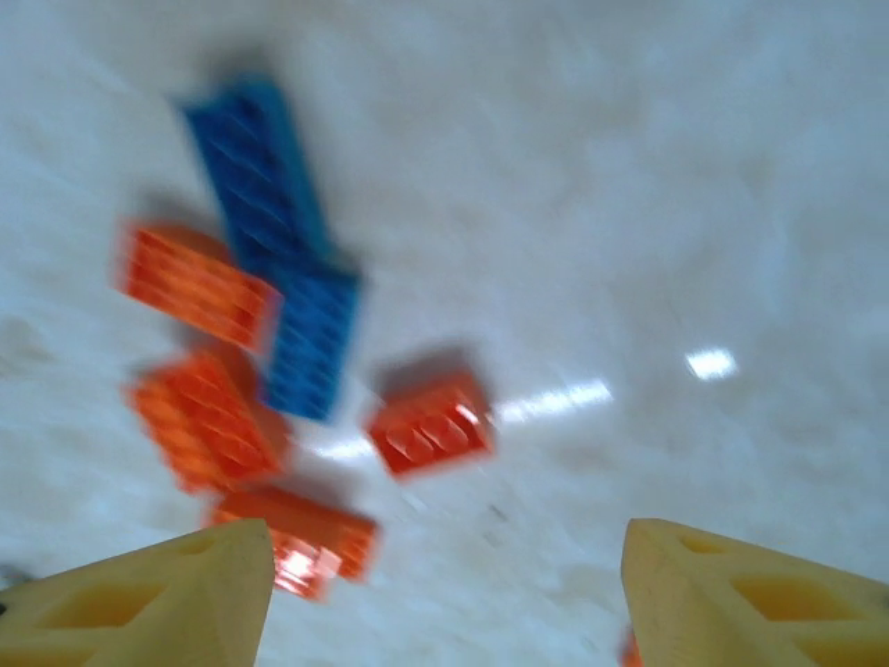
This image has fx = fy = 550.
> If a card slides sideways across the lens and the orange lego @ 181,271 is still visible after the blue lego @ 320,309 is hidden, which side did the card come from, left or right?
right
> If the arm is centered on the blue lego @ 320,309 and needs to be centered on the orange lego @ 181,271, does it move right or left in the camera view?
left
> If you convert top-origin pixel y to y-up coordinates using y' = height - y, which has the smaller y', the orange-red lego @ 220,438 or the orange lego @ 181,271?
the orange-red lego
